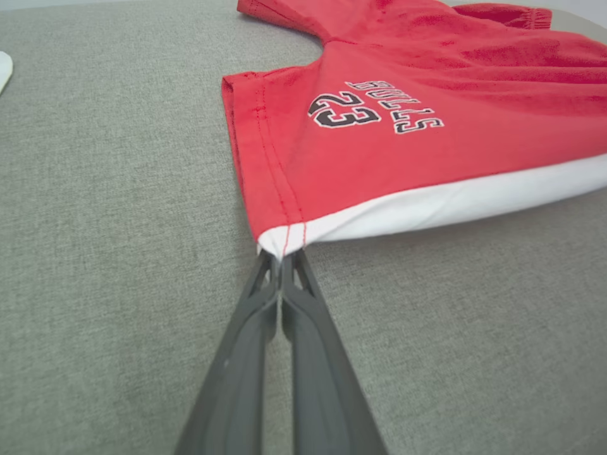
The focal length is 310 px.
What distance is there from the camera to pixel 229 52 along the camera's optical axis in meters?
0.212

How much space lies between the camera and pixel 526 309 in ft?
0.515

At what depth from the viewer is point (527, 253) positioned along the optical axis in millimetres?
169

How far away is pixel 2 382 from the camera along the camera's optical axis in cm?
9.4

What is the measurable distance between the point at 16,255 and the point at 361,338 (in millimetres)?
146

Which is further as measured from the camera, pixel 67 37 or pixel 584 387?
pixel 67 37

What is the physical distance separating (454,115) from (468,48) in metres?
0.128

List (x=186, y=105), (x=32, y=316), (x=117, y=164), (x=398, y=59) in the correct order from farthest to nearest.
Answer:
1. (x=398, y=59)
2. (x=186, y=105)
3. (x=117, y=164)
4. (x=32, y=316)

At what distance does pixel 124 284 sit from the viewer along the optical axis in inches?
4.60

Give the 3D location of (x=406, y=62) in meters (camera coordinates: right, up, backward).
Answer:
(0.072, 0.117, -0.220)

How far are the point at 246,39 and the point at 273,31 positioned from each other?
0.085 feet

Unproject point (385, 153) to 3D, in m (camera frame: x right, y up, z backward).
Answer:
(0.032, 0.029, -0.125)

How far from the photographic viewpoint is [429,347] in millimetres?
137

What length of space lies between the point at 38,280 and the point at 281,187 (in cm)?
10.3

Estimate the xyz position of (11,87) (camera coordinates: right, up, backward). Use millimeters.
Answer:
(-177, 85, -161)

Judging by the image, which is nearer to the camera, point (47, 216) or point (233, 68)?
point (47, 216)

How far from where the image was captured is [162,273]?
4.80 inches

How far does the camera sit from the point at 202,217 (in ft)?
0.448

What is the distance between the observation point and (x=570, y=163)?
0.459 feet

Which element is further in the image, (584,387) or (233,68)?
(233,68)

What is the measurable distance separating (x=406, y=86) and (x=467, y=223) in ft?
0.275

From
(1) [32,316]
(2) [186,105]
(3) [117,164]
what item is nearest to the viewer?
(1) [32,316]

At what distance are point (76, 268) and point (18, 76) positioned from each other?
5.96 inches
